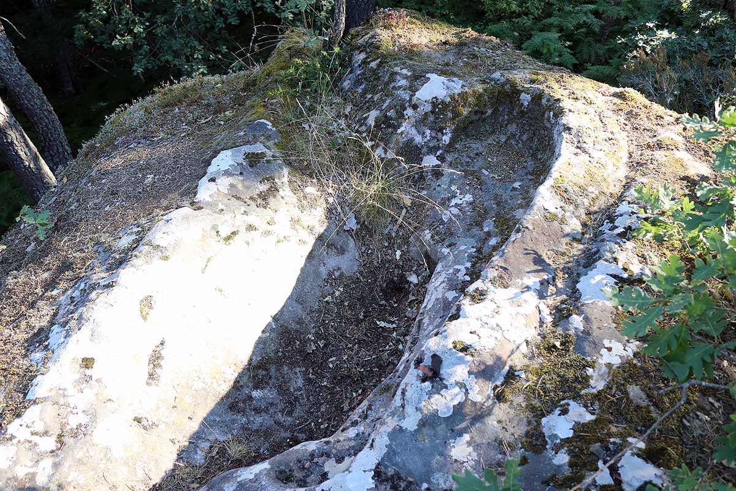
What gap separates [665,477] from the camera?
81.6 inches

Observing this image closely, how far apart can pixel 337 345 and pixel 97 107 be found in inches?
373

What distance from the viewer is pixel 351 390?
3.59 metres

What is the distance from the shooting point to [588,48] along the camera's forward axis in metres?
7.29

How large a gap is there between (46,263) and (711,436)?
467cm

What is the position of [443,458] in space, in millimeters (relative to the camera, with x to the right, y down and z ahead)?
(364, 1029, 2338)

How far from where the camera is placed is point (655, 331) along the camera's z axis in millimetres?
2484

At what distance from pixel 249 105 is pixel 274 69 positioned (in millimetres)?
690

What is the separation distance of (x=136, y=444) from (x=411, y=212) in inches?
109

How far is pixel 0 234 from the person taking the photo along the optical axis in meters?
8.84

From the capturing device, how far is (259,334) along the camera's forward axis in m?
3.64

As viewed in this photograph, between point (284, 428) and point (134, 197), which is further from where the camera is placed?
point (134, 197)

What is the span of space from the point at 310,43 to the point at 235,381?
12.8 feet

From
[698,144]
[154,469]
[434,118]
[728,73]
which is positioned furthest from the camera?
[728,73]

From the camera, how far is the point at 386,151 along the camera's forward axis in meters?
4.73

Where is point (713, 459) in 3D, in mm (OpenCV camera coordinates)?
(1487, 922, 2082)

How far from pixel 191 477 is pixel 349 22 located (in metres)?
5.39

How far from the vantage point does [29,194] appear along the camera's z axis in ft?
25.1

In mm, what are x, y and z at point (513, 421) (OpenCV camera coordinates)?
(723, 876, 2408)

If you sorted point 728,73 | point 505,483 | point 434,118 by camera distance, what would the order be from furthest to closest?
point 728,73, point 434,118, point 505,483

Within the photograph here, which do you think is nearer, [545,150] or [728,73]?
[545,150]

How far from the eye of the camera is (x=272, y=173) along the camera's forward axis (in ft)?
14.5

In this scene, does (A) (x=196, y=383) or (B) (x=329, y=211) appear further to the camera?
(B) (x=329, y=211)
